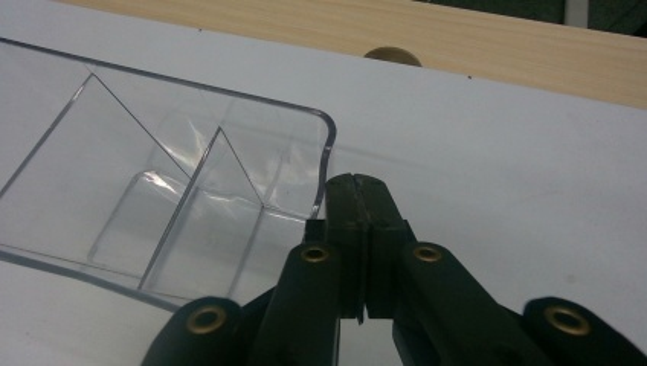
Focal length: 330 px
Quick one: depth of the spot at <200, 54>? approx. 9.6 inches
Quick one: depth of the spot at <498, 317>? approx. 2.1 inches
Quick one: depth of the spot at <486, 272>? approx. 6.7 inches
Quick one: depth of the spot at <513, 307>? approx. 6.4 inches
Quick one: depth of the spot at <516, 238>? approx. 7.0 inches
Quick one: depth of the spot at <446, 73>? approx. 8.8 inches
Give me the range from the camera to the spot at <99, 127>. approx. 8.6 inches
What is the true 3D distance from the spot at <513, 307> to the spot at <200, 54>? approx. 10.1 inches
